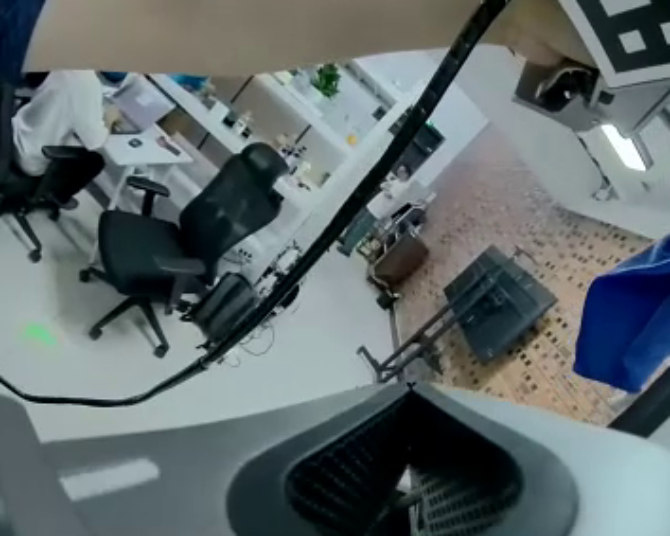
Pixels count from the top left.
- In this picture, how far from the camera is the point at (625,23)?
- 5 cm
- In this picture, how far from the camera is the point at (235,362)?
- 178 cm
- In this picture, how far from the camera is the point at (180,218)?
- 152 cm
